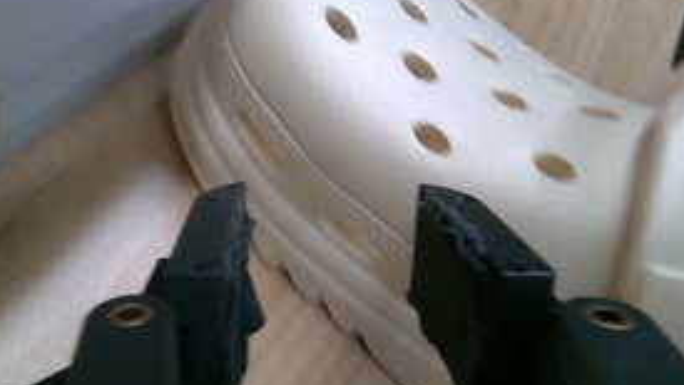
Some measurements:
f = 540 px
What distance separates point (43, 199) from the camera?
14.6cm.
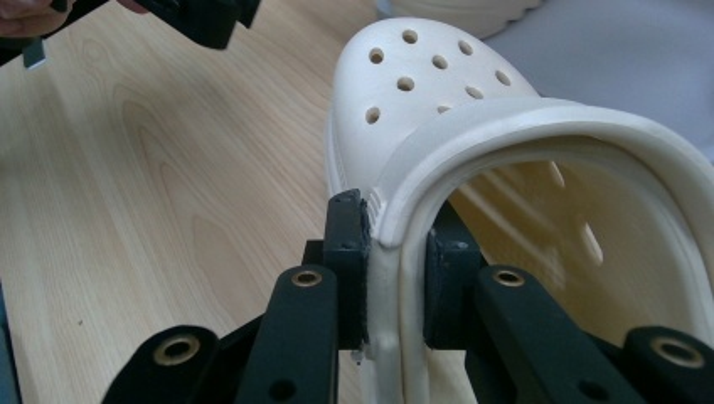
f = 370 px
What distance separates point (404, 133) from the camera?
10.8cm.
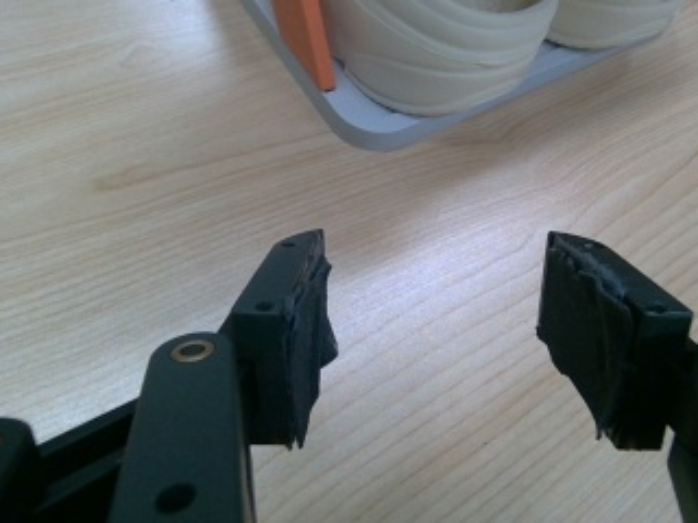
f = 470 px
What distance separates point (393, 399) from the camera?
16.2cm.
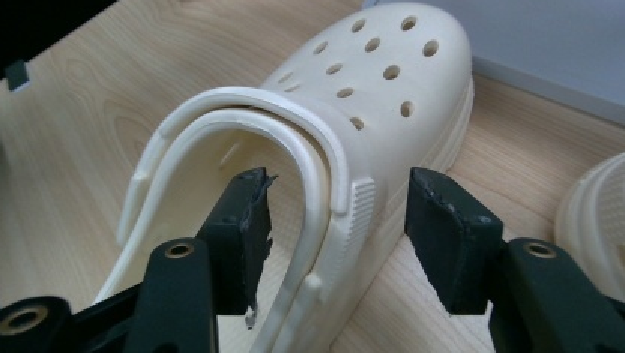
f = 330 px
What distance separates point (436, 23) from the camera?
14.0cm.
